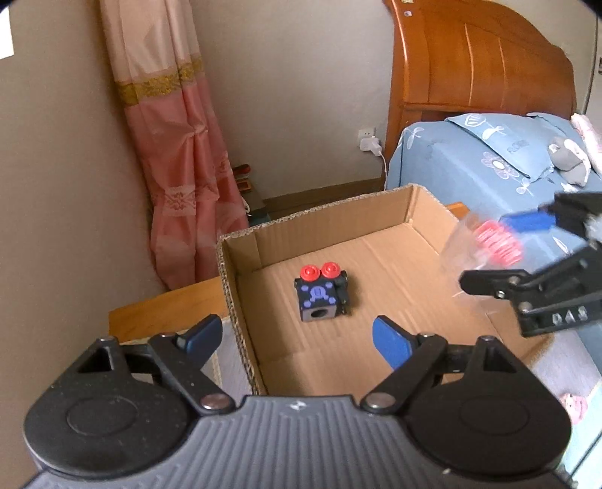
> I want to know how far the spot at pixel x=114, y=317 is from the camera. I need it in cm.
Looks like 29 centimeters.
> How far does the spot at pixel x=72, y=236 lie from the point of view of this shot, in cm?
It's about 31 centimeters away.
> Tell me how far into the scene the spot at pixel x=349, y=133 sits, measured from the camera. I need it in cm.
I'd estimate 111 centimeters.
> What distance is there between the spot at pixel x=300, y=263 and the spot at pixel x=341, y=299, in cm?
Looks like 8 centimeters.
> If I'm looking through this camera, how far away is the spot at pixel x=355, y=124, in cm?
Looks like 109 centimeters.
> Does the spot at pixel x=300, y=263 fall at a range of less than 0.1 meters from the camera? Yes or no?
no
